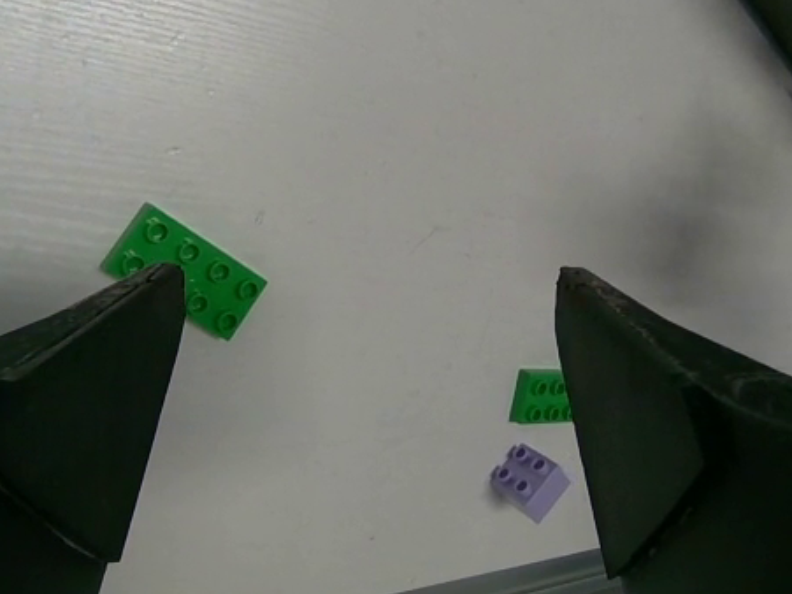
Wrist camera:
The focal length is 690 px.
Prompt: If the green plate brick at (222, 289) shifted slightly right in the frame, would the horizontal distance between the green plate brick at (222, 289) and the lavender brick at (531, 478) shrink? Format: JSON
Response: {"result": "yes"}

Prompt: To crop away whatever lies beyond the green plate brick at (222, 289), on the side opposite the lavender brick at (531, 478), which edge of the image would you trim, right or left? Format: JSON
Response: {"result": "left"}

